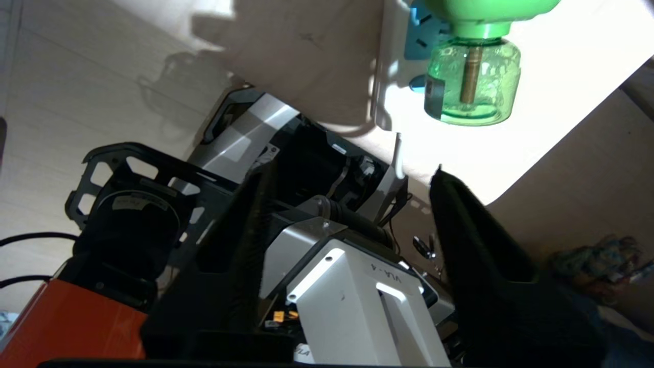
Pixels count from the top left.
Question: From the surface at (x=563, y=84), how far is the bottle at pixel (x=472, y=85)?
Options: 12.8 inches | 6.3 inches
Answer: 6.3 inches

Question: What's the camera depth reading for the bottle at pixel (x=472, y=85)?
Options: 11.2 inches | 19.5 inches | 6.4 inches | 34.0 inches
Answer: 6.4 inches

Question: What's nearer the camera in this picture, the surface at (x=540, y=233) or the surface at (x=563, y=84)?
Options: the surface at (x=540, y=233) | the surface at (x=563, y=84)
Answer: the surface at (x=563, y=84)

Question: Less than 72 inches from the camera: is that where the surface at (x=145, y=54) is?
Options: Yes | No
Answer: Yes

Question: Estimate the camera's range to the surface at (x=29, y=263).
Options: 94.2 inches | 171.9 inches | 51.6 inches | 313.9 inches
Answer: 51.6 inches

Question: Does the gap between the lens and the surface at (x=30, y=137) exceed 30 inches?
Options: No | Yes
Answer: Yes

